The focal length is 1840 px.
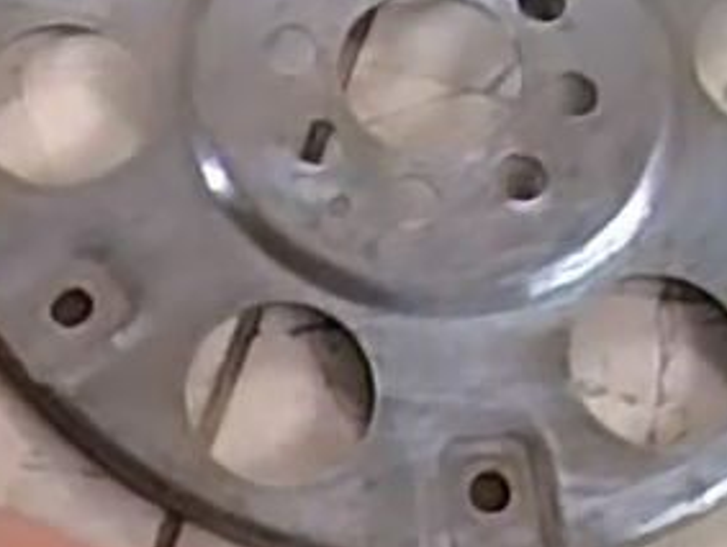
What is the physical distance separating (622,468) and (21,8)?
205 millimetres

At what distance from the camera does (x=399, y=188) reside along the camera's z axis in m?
0.482

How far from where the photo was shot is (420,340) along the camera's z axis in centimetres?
46.9

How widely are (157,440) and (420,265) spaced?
81 millimetres

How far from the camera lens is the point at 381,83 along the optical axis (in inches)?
19.97

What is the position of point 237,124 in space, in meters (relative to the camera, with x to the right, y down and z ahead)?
(-0.033, -0.039, 0.485)

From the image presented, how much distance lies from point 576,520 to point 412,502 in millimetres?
41

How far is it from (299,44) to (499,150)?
6.2 centimetres

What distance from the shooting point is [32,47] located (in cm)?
50.1

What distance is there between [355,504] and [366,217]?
7.5cm

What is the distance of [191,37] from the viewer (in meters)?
0.497

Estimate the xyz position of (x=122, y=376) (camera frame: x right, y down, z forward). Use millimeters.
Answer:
(-61, 26, 460)

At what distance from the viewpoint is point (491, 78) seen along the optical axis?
50.8cm

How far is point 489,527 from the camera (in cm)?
45.6

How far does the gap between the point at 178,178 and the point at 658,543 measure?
154 millimetres

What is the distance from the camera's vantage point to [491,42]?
0.509 meters

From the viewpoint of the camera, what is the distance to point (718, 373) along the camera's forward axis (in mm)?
483

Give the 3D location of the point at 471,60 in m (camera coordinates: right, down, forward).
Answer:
(0.030, -0.059, 0.509)
